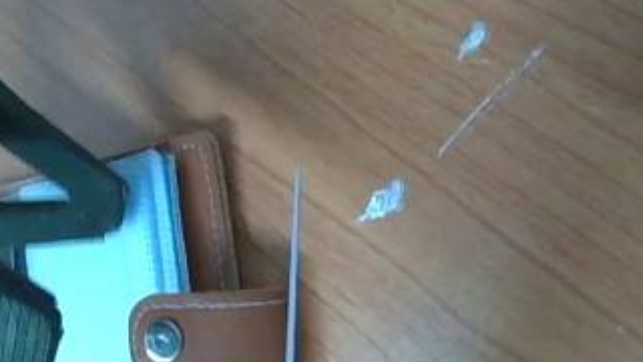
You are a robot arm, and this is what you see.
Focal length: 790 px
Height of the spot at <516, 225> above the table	0.0 centimetres
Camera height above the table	14.7 centimetres
